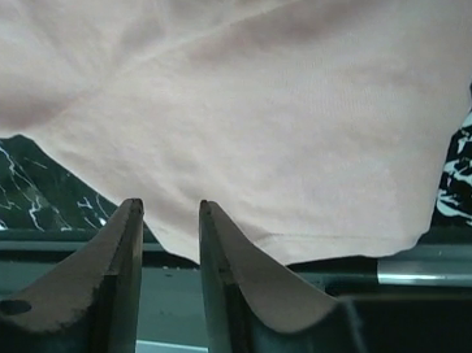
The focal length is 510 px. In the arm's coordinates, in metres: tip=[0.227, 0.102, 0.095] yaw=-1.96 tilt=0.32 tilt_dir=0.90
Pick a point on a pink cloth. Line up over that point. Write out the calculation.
Pink cloth: pixel (238, 17)
Where the gripper would land: (232, 53)
Error right in the image ≈ 0.002 m
Error up in the image ≈ 0.017 m
Image right, in the arm's axes = (cos(yaw), sin(yaw)) = (cos(-1.96), sin(-1.96)) = (-0.379, -0.925)
Image up, in the arm's axes = (-sin(yaw), cos(yaw)) = (0.925, -0.379)
Move = error right × image right + error up × image up = 0.002 × (-0.379, -0.925) + 0.017 × (0.925, -0.379) = (0.015, -0.008) m
Goal = tip + move = (0.227, 0.102) + (0.015, -0.008) = (0.242, 0.094) m
Length of the move = √(0.015² + (-0.008)²) = 0.017 m
Lined up already (within 0.02 m)? 0.017 < 0.02, so yes
